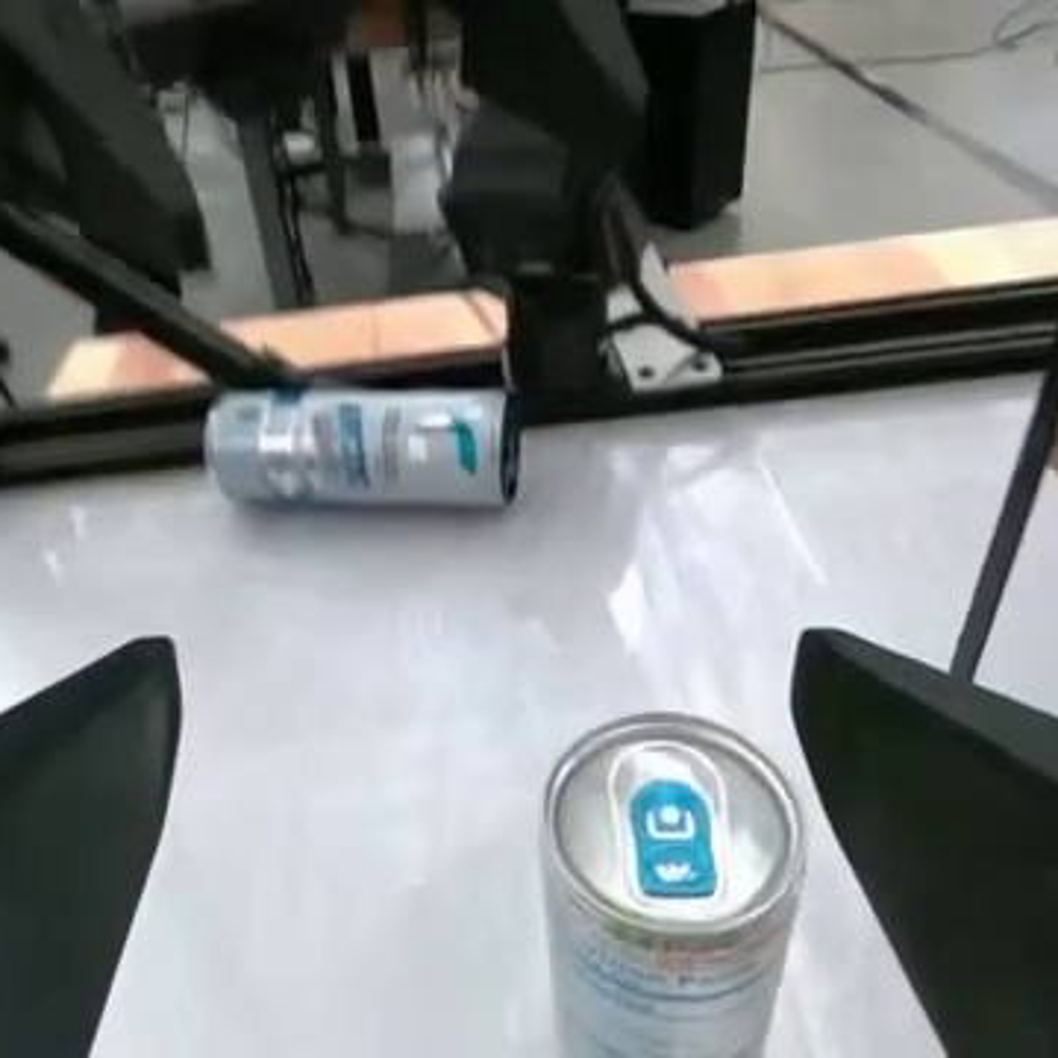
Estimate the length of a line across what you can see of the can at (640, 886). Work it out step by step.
True span ≈ 4.8 cm
Edges: (545, 886), (800, 886)
Span in the image = 800 - 545 = 255 px
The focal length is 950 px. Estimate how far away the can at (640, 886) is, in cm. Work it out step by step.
Distance = focal length × true span / span in the image = 950 × 4.8 / 255 = 17.9 cm
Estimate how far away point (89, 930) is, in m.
0.080
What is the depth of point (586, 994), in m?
0.197
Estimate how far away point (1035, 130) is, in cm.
276.2
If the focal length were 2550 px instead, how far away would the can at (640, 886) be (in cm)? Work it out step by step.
Distance = focal length × true span / span in the image = 2550 × 4.8 / 255 = 48.0 cm
